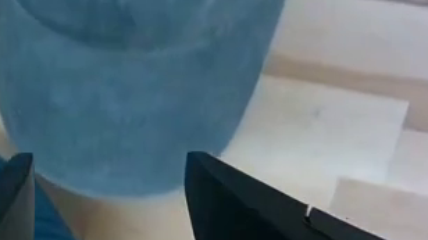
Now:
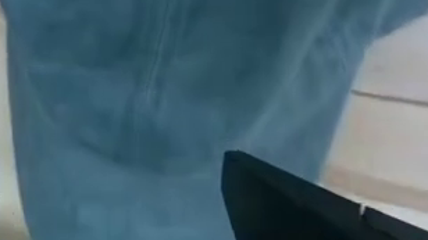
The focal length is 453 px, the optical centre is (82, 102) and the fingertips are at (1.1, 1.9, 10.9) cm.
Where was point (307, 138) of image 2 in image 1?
[253, 27]
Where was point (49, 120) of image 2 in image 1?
[22, 10]
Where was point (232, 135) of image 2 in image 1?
[188, 13]
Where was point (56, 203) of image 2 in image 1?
[29, 89]
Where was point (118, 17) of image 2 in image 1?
out of view
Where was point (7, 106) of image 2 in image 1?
out of view
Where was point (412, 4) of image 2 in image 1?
out of view
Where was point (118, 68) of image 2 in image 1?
out of view
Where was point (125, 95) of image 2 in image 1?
out of view
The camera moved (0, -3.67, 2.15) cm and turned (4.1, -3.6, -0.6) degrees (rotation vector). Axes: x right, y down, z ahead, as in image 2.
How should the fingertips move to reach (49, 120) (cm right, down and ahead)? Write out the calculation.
Match in image 1: (22, 10)
Lens distortion: small
With the camera's turn undone = (22, 10) rotated by (-4.1, 3.6, 0.6) degrees = (52, 43)
Disparity in y = 43 - 120 = -77 px
Pixels from centre = 43 - 102 = -59 px
Depth = (focal length * move down - pixels from centre * move ahead) / disparity = (453 * (-3.67) - (-59) * 2.15) / (-77) = (-1662.51 - (-126.85)) / (-77) = -1535.66 / (-77) = 19.9 cm
Right of the camera = (x - centre x) * depth / focal length = (49 - 82) * 19.9 / 453 = -1.4 cm
Down from the camera = (y - centre y) * depth / focal length = (120 - 102) * 19.9 / 453 = 0.8 cm
From the fingertips = (right, down, depth) - fingertips = (-1.4, 0.8, 19.9) - (1.1, 1.9, 10.9) = (-2.5, -1.1, 9.0) cm
If I closed now, would that point be between the fingertips? no
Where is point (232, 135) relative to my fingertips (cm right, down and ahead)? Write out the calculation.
Match in image 1: (188, 13)
Lens distortion: small
With the camera's turn undone = (188, 13) rotated by (-4.1, 3.6, 0.6) degrees = (218, 46)
Disparity in y = 46 - 135 = -89 px
Pixels from centre = 46 - 102 = -56 px
Depth = (focal length * move down - pixels from centre * move ahead) / disparity = (453 * (-3.67) - (-56) * 2.15) / (-89) = (-1662.51 - (-120.4)) / (-89) = -1542.11 / (-89) = 17.3 cm
Right of the camera = (x - centre x) * depth / focal length = (232 - 82) * 17.3 / 453 = 5.7 cm
Down from the camera = (y - centre y) * depth / focal length = (135 - 102) * 17.3 / 453 = 1.3 cm
From the fingertips = (right, down, depth) - fingertips = (5.7, 1.3, 17.3) - (1.1, 1.9, 10.9) = (4.6, -0.6, 6.4) cm
If I closed now, would that point be between the fingertips? no
